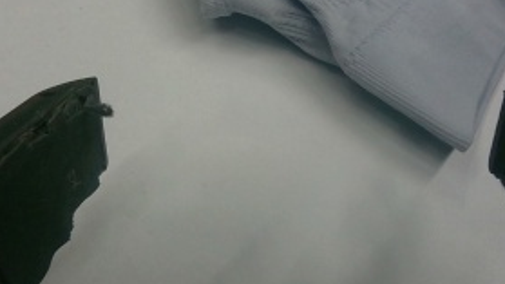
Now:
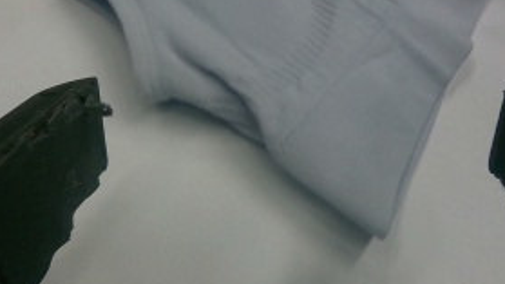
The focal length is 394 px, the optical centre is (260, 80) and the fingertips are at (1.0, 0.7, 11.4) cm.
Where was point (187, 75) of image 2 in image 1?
out of view
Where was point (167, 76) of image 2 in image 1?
out of view
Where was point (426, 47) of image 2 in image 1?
out of view
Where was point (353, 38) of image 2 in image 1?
out of view
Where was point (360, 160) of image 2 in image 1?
[436, 76]
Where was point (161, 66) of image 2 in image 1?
out of view
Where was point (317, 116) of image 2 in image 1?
[388, 31]
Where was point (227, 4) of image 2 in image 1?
out of view
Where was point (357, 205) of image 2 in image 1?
[436, 114]
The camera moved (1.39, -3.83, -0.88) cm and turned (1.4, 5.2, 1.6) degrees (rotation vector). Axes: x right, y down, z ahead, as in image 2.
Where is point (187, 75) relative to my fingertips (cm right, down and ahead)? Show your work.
Match in image 1: out of view, so can't triangulate
Estimated depth ≈ 20.3 cm
Right of the camera = (x − centre x) × depth ÷ focal length = (187 − 260) × 20.3 ÷ 394 = -3.8 cm
Down from the camera = (y − centre y) × depth ÷ focal length = (75 − 80) × 20.3 ÷ 394 = -0.3 cm
Offset = (right, down, depth) − fingertips = (-3.8, -0.3, 20.3) − (1.0, 0.7, 11.4) = (-4.8, -1.0, 8.9) cm
If I closed now, would that point be between the fingertips? no
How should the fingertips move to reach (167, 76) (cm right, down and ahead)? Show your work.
Match in image 1: out of view, so can't triangulate
Estimated depth ≈ 20.2 cm
Right of the camera = (x − centre x) × depth ÷ focal length = (167 − 260) × 20.2 ÷ 394 = -4.8 cm
Down from the camera = (y − centre y) × depth ÷ focal length = (76 − 80) × 20.2 ÷ 394 = -0.2 cm
Offset = (right, down, depth) − fingertips = (-4.8, -0.2, 20.2) − (1.0, 0.7, 11.4) = (-5.8, -0.9, 8.8) cm
If I closed now, would that point be between the fingertips? no
